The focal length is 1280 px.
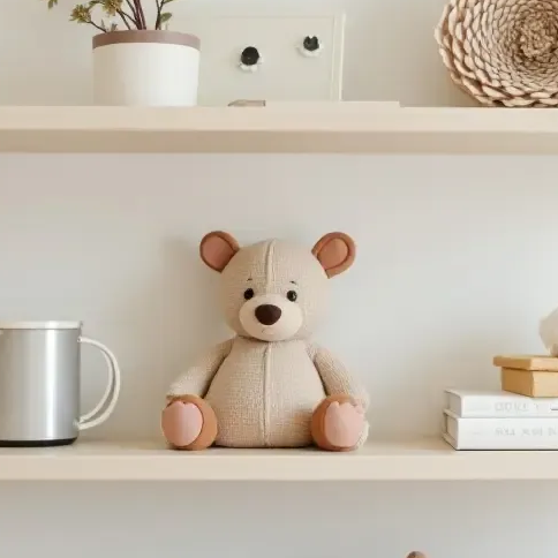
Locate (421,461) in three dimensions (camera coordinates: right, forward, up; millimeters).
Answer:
(118, 1045, -151)

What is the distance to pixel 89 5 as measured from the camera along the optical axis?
1164 mm

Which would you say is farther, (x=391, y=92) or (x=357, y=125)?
(x=391, y=92)

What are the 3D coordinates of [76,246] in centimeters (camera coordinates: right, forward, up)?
(-20, 124, 3)

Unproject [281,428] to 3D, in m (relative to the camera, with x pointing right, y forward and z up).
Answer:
(0.00, 1.11, -0.13)

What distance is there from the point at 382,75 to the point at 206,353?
0.32 metres

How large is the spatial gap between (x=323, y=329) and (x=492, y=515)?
25 cm

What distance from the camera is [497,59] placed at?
1.15 metres

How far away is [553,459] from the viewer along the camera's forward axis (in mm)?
1054

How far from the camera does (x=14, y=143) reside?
1163 mm

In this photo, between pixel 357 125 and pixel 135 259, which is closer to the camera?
pixel 357 125

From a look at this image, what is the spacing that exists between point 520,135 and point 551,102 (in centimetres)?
5

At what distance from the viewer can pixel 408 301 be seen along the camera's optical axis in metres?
1.24

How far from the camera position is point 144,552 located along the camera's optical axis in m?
1.23

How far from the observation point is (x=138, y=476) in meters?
1.03

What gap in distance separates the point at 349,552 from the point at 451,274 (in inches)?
11.4

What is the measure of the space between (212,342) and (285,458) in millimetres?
222

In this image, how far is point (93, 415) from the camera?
1166mm

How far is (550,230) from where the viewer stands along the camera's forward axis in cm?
125

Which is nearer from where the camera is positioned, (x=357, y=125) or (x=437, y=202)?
(x=357, y=125)

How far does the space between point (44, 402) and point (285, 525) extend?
28cm
